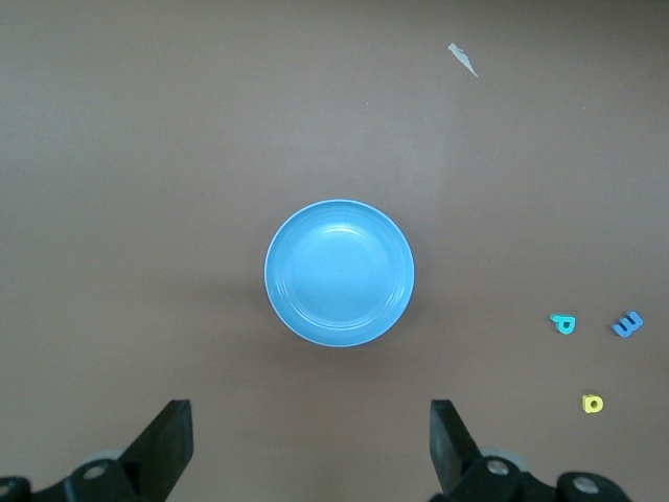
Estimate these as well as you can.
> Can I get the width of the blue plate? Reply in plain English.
About 196 mm across.
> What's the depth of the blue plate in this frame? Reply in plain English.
It's roughly 551 mm from the lens.
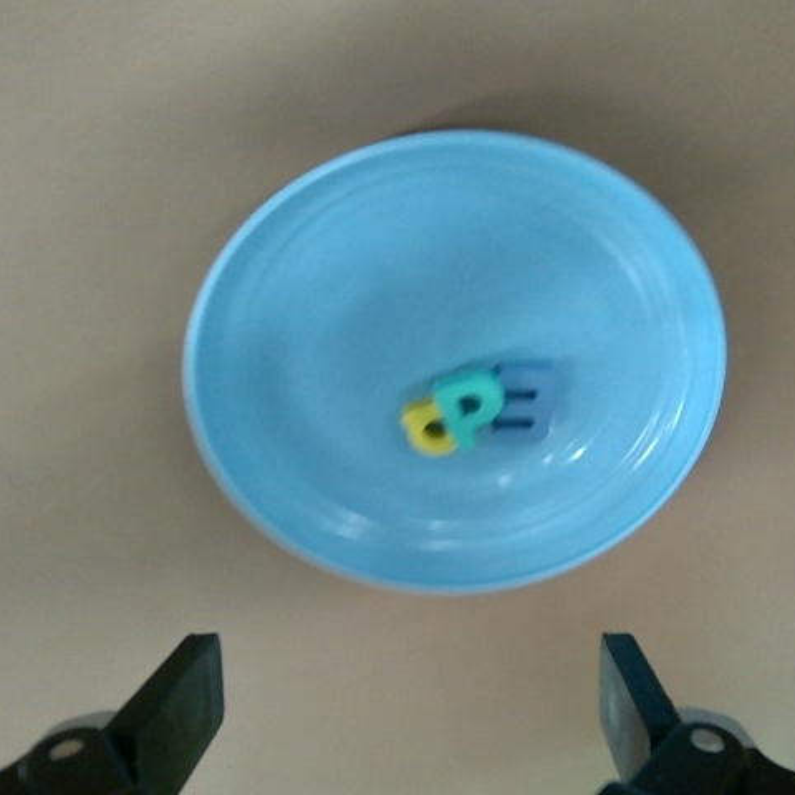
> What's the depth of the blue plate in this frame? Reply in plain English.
It's roughly 227 mm from the lens.
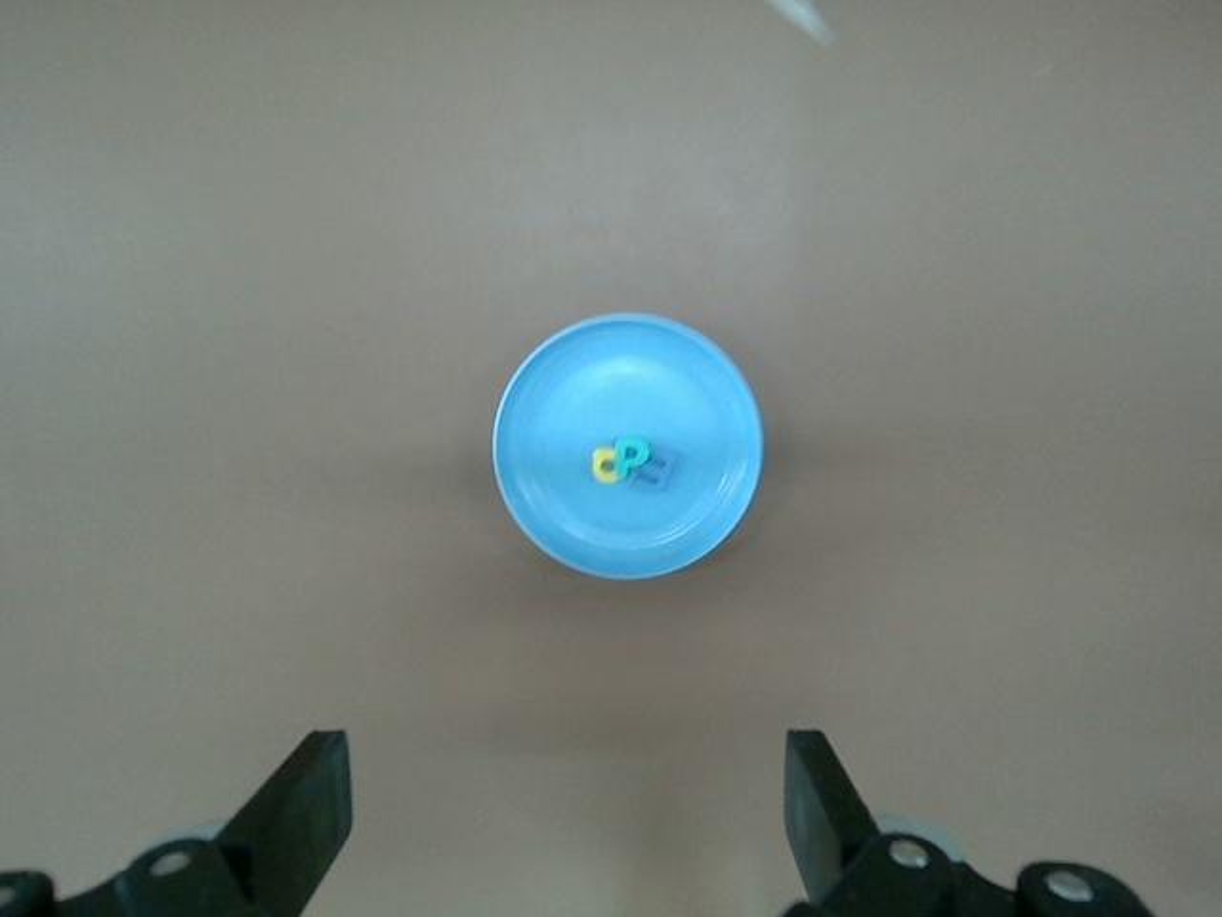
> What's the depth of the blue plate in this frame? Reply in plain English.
It's roughly 562 mm from the lens.
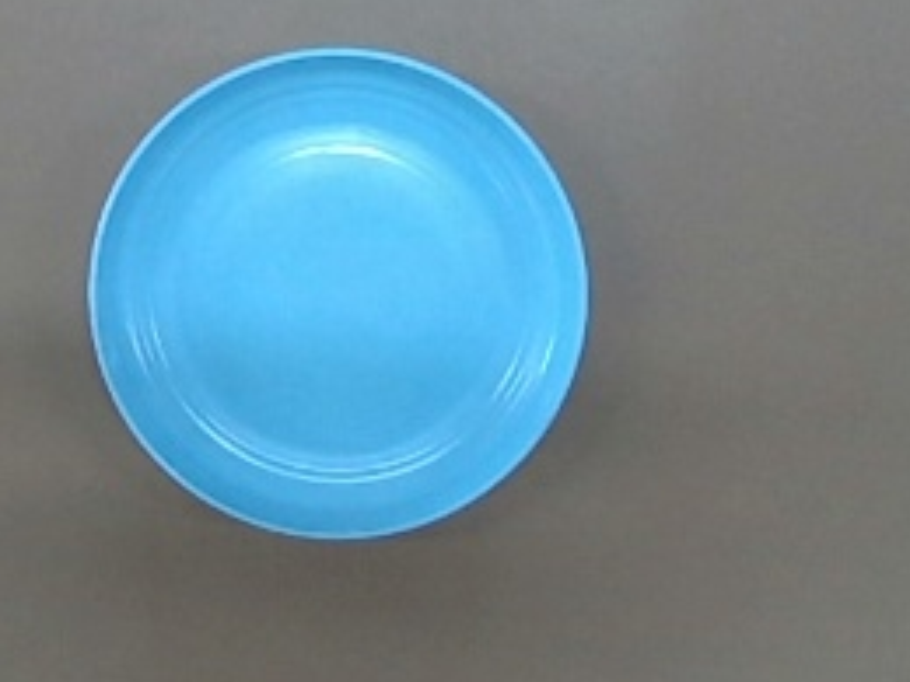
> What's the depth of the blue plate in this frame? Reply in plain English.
It's roughly 556 mm from the lens.
